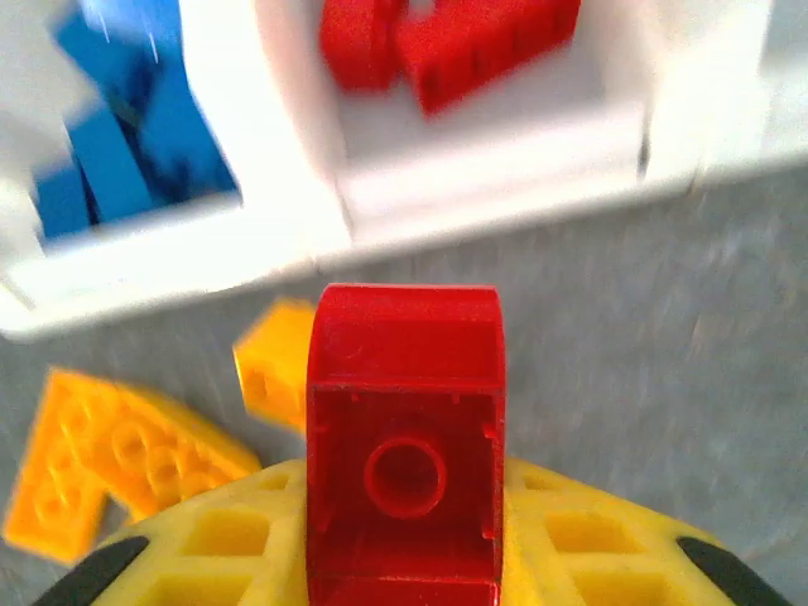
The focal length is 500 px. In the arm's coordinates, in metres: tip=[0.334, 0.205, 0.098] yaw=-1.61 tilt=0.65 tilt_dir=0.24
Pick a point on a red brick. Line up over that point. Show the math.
Red brick: pixel (408, 443)
Where the gripper would land: (411, 484)
Offset right in the picture ≈ 0.004 m
Offset up in the picture ≈ 0.010 m
Picture right, in the arm's axes = (cos(yaw), sin(yaw)) = (cos(-1.61), sin(-1.61)) = (-0.039, -0.999)
Picture up, in the arm's axes = (-sin(yaw), cos(yaw)) = (0.999, -0.039)
Move = offset right * picture right + offset up * picture up = 0.004 * (-0.039, -0.999) + 0.010 * (0.999, -0.039) = (0.010, -0.004) m
Goal = tip + move = (0.334, 0.205) + (0.010, -0.004) = (0.344, 0.201) m
Distance to move = sqrt(0.010^2 + (-0.004)^2) = 0.011 m
Lined up before moving (within 0.02 m)? 0.011 < 0.02, so yes
